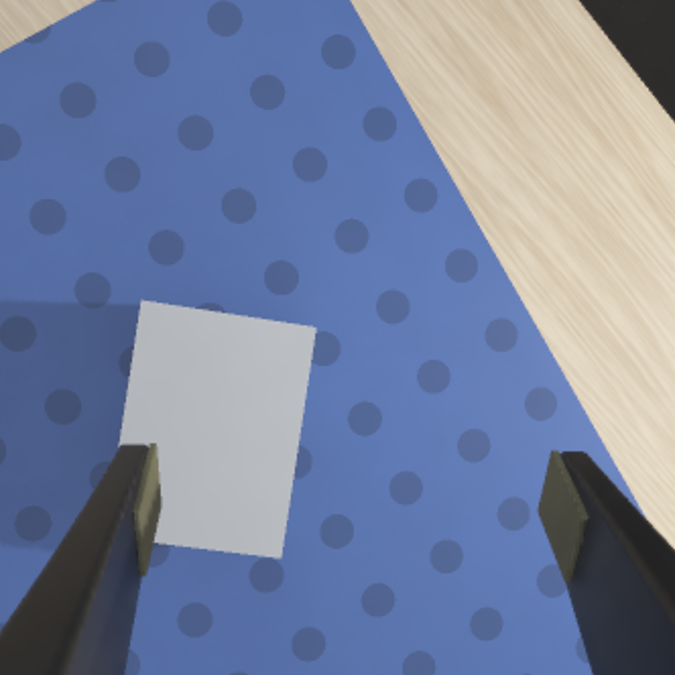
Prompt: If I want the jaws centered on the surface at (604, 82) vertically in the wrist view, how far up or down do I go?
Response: Up: 0.2 centimeters

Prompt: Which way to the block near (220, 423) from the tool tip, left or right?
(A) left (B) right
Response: A

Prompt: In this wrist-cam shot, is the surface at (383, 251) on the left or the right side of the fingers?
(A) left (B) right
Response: B

